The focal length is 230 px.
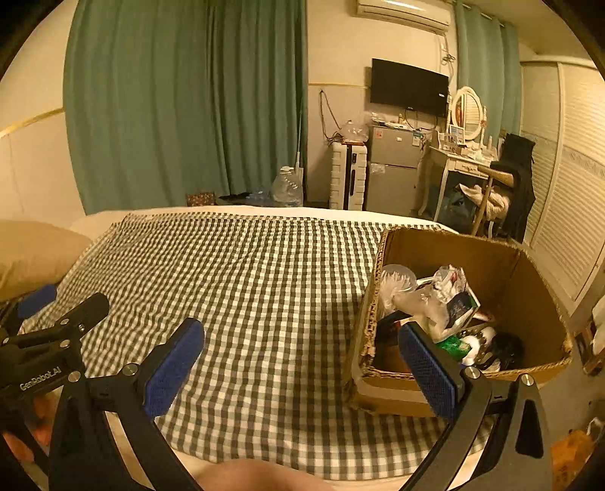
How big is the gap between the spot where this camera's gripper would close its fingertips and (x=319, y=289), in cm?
30.2

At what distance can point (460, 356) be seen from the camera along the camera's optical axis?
0.680ft

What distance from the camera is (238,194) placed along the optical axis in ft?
7.607

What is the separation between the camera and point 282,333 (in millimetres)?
352

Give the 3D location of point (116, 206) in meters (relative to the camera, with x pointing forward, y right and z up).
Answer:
(0.978, -1.039, 0.260)

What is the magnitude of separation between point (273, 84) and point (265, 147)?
63.0 cm

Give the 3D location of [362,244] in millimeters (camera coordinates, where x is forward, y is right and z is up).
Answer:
(530, 140, 20)

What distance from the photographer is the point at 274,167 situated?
2.156m

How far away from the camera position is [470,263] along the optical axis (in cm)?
30.7

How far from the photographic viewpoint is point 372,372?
0.536 ft

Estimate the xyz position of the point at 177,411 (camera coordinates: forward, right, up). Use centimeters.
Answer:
(23.1, -17.1, -21.6)

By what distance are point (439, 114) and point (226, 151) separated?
6.743 ft

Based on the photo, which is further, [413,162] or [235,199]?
[235,199]

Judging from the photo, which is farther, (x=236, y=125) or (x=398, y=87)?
(x=236, y=125)

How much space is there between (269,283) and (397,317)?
273 mm

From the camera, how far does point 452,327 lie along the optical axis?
19.8 cm

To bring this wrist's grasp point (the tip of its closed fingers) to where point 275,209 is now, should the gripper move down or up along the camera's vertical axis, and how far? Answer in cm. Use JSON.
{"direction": "up", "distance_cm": 16.6}

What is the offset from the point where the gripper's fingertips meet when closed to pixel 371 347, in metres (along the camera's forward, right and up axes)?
(0.048, 0.056, -0.042)

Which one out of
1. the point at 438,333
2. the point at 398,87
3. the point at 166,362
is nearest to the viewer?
the point at 166,362

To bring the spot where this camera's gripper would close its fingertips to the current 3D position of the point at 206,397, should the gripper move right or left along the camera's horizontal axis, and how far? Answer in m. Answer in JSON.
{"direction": "left", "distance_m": 0.132}

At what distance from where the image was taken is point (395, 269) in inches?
13.05

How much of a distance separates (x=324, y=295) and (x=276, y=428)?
0.818 feet

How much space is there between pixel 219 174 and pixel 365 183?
1431 mm

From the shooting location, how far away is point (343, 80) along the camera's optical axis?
5.220 feet

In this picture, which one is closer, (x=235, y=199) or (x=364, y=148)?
(x=364, y=148)

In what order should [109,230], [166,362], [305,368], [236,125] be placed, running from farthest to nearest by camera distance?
[236,125] → [109,230] → [305,368] → [166,362]

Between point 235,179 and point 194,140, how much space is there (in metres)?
0.644
